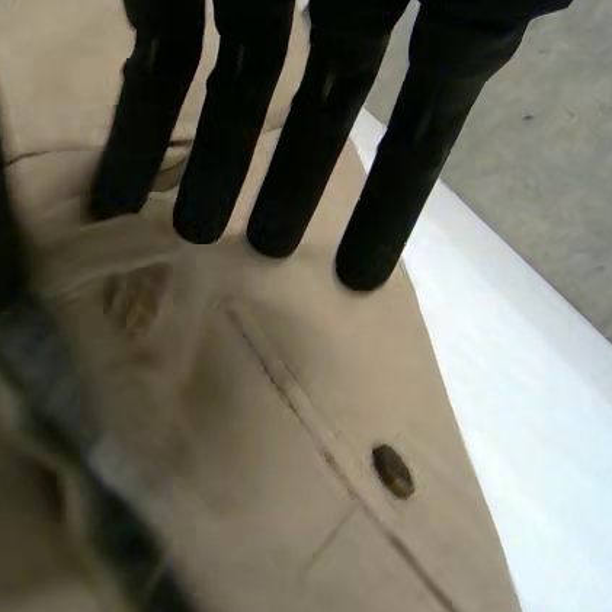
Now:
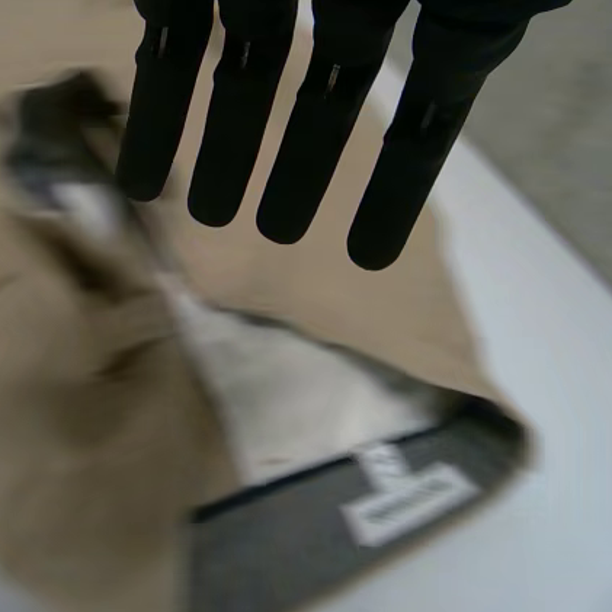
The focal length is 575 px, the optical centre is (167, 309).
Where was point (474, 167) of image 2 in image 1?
[608, 353]
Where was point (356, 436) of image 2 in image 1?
out of view
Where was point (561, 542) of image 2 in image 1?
out of view
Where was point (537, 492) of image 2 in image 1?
out of view
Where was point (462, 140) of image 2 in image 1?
[582, 317]
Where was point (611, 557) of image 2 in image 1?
out of view
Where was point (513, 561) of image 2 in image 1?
out of view
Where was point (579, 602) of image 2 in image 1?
out of view
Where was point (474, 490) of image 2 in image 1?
out of view
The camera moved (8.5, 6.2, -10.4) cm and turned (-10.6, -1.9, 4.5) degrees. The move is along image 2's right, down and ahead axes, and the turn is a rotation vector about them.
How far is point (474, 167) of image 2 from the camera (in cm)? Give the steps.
Match in image 1: (608, 353)
Lens distortion: small
Without the rotation = (608, 353) rotated by (10.6, 1.9, -4.5) degrees = (641, 209)
Disparity in x = 641 - 474 = 167 px
Pixels from centre = 641 - 167 = 474 px
Depth = (focal length · move right - pixels from centre · move ahead) / disparity = (575 · 8.5 - 474 · (-10.4)) / 167 = (4887.5 - (-4929.6)) / 167 = 9817.1 / 167 = 58.8 cm
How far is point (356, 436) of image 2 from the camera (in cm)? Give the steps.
Match in image 1: out of view, so can't triangulate
Estimated depth ≈ 27.2 cm
